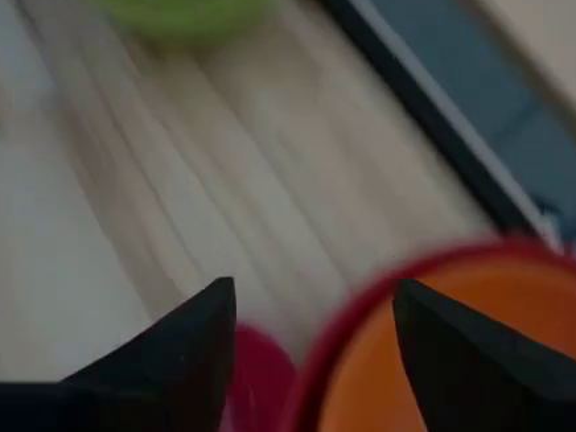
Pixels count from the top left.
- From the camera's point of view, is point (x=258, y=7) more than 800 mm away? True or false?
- false
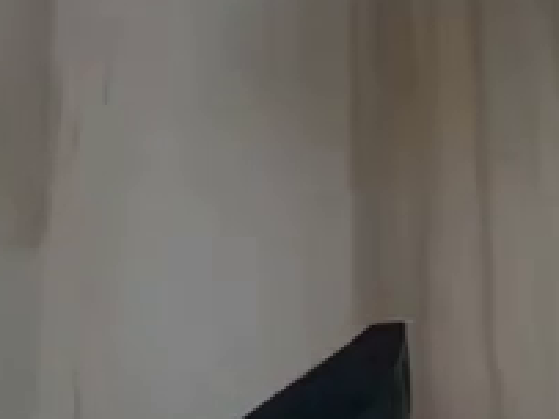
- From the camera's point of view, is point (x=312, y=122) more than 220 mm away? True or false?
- true
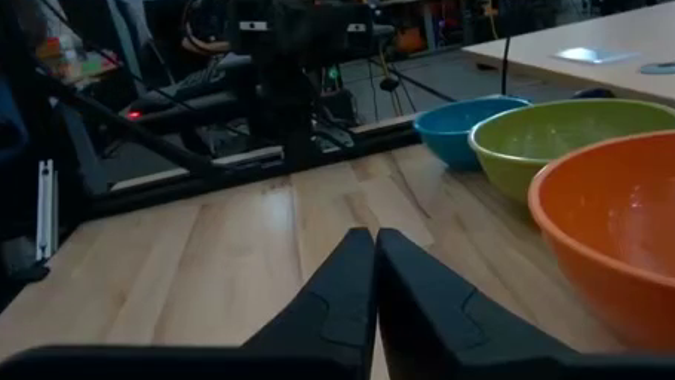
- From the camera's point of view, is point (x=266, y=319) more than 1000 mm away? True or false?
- false
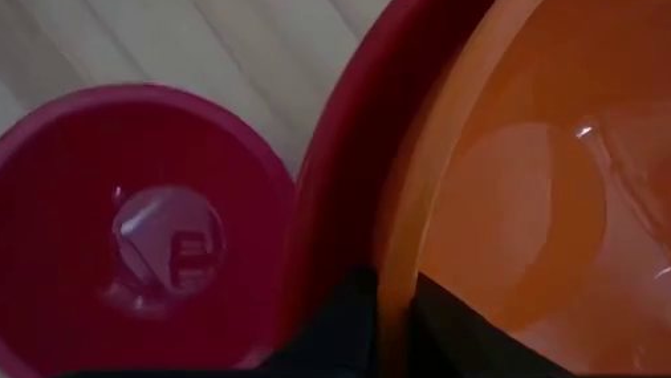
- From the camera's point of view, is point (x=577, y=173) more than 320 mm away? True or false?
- false
